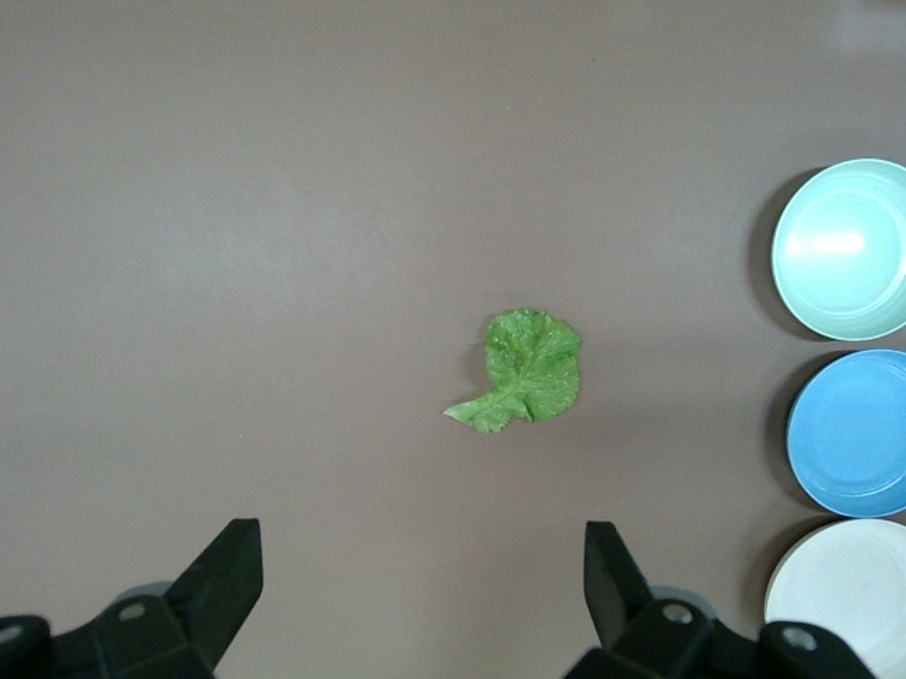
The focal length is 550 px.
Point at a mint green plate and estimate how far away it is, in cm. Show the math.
Location: (838, 255)
Opposite edges: (838, 164), (838, 338)
Apparent span = 338 - 164 = 174 px
Real span ≈ 19.1 cm
Depth = focal length * real span / apparent span = 550 * 19.1 / 174 = 60.4 cm
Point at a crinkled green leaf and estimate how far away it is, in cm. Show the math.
Location: (532, 347)
Opposite edges: (497, 430), (555, 318)
Apparent span = sqrt((555 - 497)^2 + (430 - 318)^2) = 126 px
Real span ≈ 14.3 cm
Depth = focal length * real span / apparent span = 550 * 14.3 / 126 = 62.4 cm
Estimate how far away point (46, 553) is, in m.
0.632
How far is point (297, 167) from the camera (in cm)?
59.6
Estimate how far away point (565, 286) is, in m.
0.618
